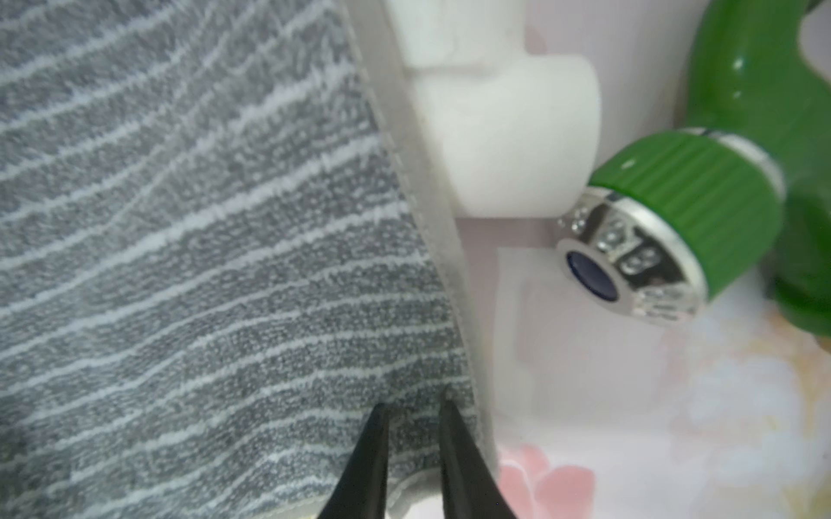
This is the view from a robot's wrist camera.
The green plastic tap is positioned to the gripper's right.
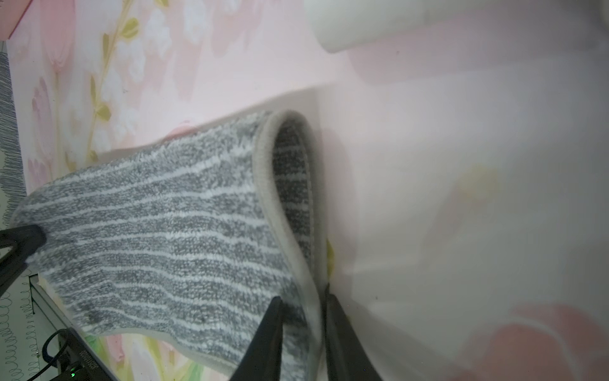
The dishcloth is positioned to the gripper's left.
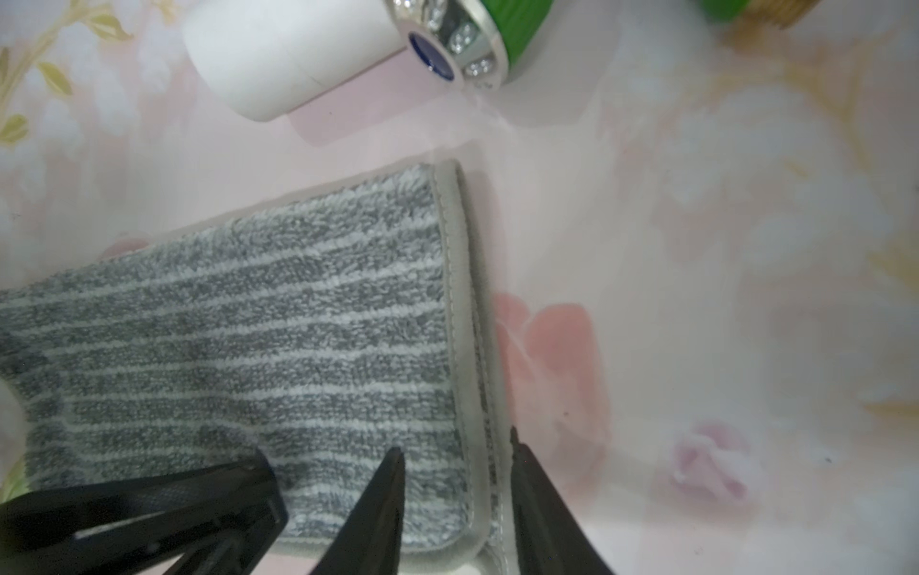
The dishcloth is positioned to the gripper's left.
